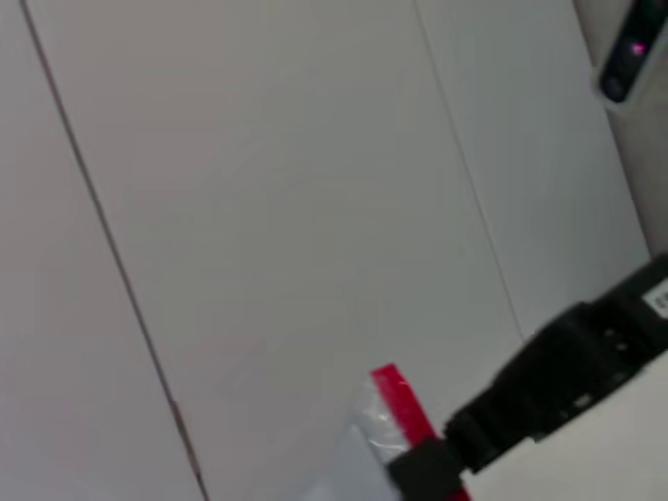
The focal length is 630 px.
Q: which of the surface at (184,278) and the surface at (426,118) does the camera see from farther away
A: the surface at (426,118)
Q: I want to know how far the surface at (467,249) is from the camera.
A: ~58.1 centimeters
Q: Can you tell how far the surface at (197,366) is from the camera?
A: ~39.8 centimeters
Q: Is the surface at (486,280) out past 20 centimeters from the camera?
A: yes
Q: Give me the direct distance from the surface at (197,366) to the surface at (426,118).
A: ~30.6 centimeters
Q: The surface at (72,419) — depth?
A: ~34.5 centimeters
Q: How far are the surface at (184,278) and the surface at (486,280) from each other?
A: ~30.8 centimeters
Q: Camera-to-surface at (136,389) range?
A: ~37.0 centimeters
